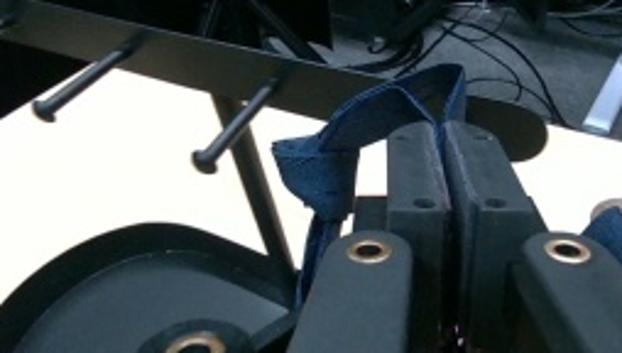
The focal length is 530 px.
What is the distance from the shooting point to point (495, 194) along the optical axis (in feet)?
0.260

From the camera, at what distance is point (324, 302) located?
63mm

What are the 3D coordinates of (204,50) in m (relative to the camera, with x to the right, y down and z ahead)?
(-0.036, -0.044, 0.189)

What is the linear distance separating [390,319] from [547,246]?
1.01 inches

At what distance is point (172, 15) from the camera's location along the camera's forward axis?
4.755 feet

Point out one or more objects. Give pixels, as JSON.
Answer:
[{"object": "dark blue fabric strap", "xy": [348, 123]}]

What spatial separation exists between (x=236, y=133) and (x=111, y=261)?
9.68 inches

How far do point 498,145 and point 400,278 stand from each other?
4.2cm

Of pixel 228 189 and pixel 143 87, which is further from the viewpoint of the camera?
pixel 143 87

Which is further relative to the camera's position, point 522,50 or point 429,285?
point 522,50

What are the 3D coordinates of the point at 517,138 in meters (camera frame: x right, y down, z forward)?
(0.061, -0.011, 0.150)

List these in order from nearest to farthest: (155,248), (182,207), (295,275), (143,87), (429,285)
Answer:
(429,285) < (295,275) < (155,248) < (182,207) < (143,87)

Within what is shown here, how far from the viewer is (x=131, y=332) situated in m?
0.341

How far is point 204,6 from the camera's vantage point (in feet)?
5.012

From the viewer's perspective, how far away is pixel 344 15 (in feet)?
5.525

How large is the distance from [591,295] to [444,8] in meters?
1.934

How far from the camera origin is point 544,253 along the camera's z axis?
67mm

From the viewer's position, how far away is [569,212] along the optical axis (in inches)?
13.53
